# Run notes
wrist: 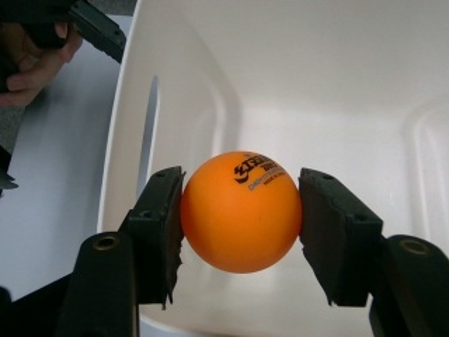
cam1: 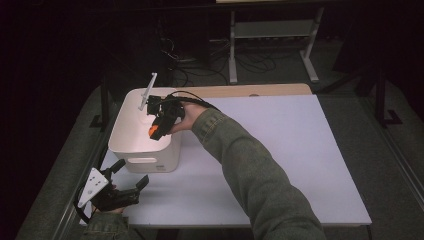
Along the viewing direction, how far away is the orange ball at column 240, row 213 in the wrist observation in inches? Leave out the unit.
2.9
